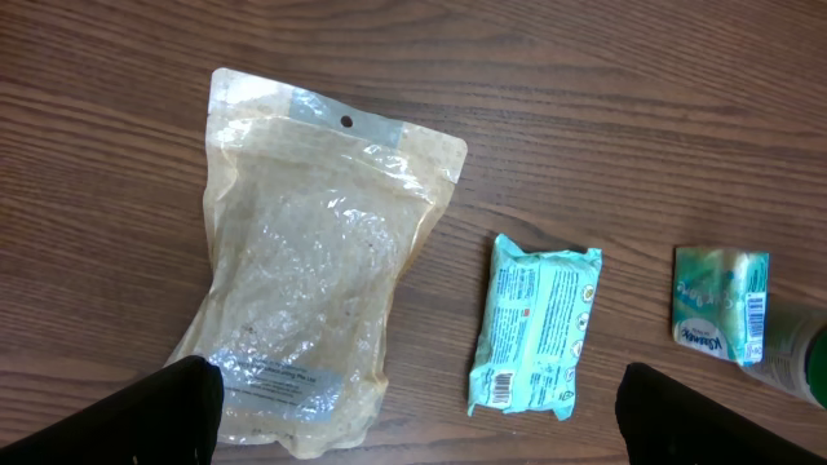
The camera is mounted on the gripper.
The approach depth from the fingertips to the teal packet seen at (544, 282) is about 16.5 centimeters.
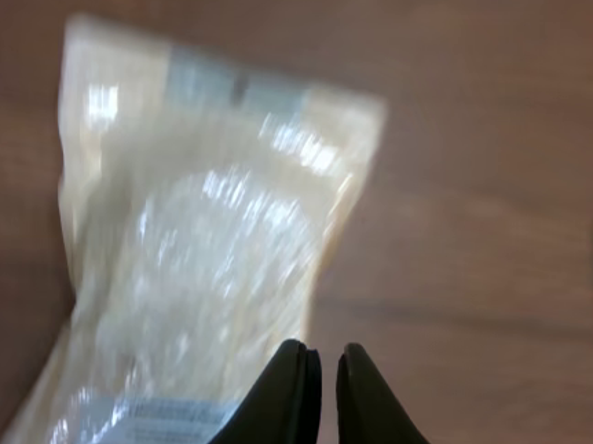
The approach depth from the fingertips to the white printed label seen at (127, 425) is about 5.9 centimeters.
